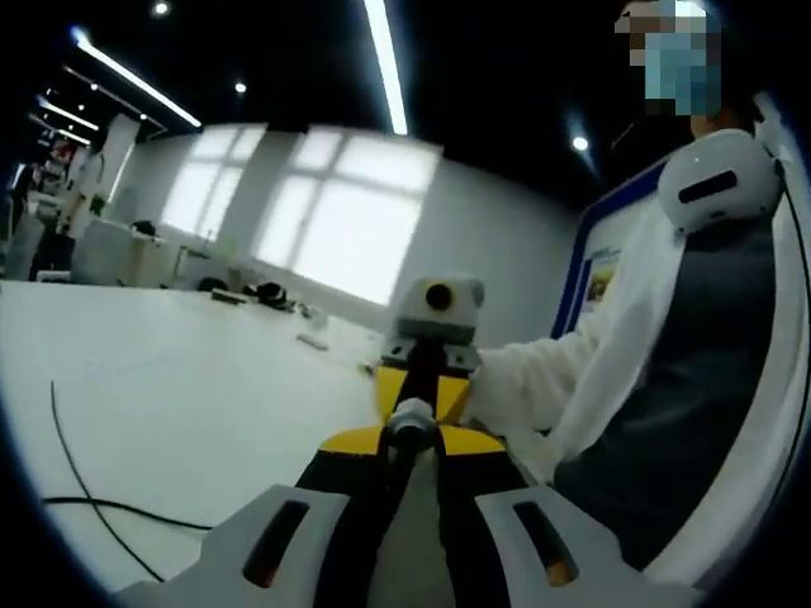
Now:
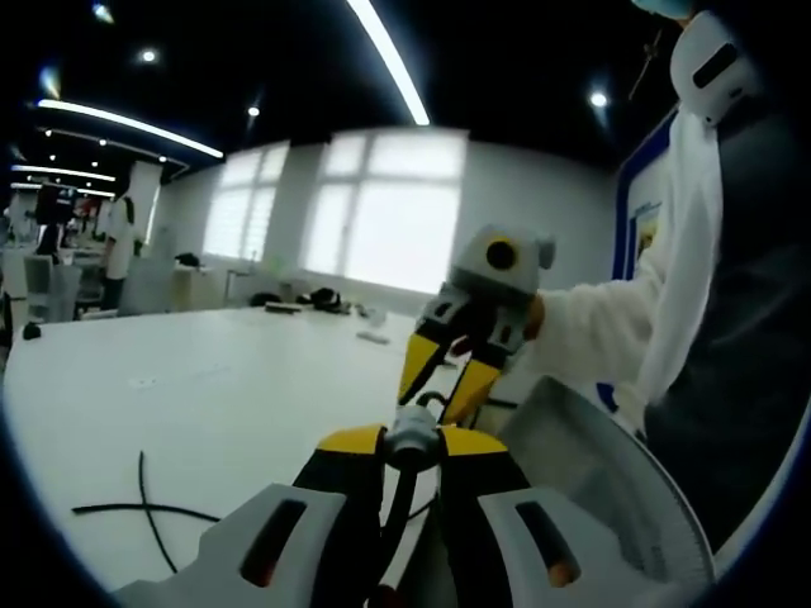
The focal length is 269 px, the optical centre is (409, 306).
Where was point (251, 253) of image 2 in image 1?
[207, 232]
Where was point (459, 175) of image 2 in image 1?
[423, 190]
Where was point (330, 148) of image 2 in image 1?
[304, 139]
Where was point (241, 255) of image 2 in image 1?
[197, 232]
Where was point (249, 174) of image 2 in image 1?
[221, 149]
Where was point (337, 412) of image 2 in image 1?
[273, 418]
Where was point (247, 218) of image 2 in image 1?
[210, 195]
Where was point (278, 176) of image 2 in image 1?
[248, 157]
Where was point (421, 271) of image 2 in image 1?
[367, 278]
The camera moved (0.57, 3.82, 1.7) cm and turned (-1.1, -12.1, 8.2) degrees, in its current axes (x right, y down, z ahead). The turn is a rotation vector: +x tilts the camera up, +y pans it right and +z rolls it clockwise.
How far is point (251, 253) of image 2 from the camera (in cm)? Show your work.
Same point in image 1: (207, 232)
Lens distortion: too large to triangulate
Depth ≈ 297.3 cm
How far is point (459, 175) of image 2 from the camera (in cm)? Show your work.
Same point in image 1: (423, 190)
Lens distortion: too large to triangulate
Depth ≈ 240.1 cm
